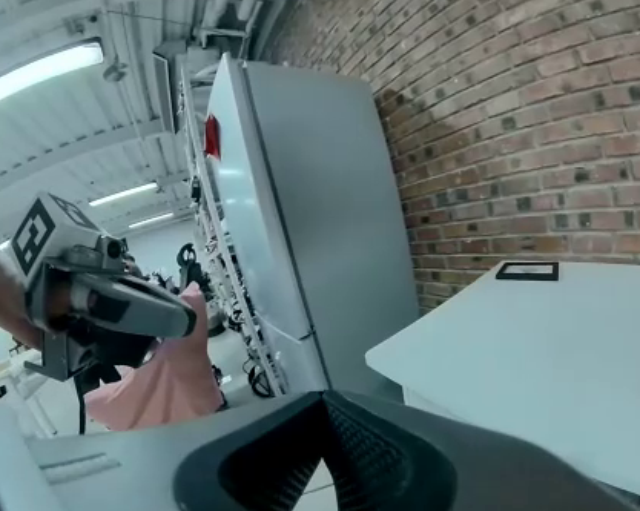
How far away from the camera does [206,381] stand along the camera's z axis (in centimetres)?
94.6

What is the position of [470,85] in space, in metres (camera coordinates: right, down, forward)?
(0.452, -0.535, 0.557)

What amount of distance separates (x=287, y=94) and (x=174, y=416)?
132.4 centimetres

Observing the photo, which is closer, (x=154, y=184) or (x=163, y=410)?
(x=163, y=410)

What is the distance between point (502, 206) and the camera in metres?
0.593

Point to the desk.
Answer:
[620,367]

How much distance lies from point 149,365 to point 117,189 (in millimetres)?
4582

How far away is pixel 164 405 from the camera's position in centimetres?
77.2

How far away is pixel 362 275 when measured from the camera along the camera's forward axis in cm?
75.6

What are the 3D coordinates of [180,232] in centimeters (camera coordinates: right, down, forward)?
(-291.7, -52.5, 446.3)

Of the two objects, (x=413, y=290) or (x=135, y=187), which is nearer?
(x=413, y=290)

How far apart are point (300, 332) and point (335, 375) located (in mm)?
203

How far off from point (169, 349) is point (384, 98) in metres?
1.362

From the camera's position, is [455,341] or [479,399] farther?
[455,341]

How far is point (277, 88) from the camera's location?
2.024ft

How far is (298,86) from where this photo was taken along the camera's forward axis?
0.653 meters

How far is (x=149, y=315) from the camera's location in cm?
15.0

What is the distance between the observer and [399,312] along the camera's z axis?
2.794 ft
